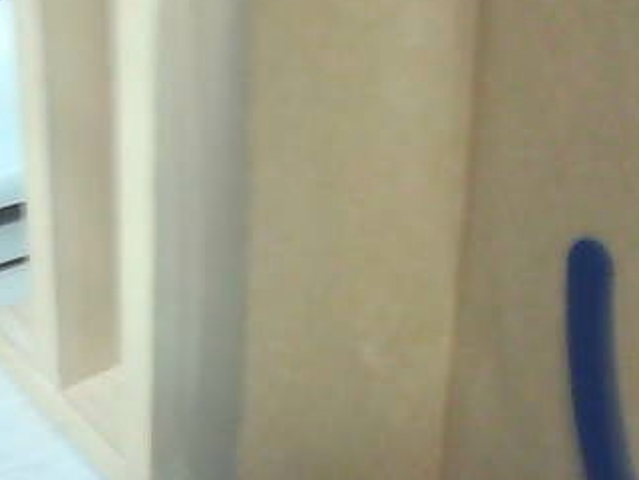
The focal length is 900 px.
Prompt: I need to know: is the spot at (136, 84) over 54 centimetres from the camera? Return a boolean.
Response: false

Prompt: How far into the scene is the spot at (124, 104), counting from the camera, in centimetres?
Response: 22.7

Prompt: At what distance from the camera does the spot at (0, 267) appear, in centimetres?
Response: 40.1

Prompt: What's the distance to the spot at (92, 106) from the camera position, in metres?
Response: 0.279

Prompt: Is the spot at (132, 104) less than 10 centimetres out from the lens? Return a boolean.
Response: false

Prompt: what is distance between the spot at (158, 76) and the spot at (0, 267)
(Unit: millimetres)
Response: 218

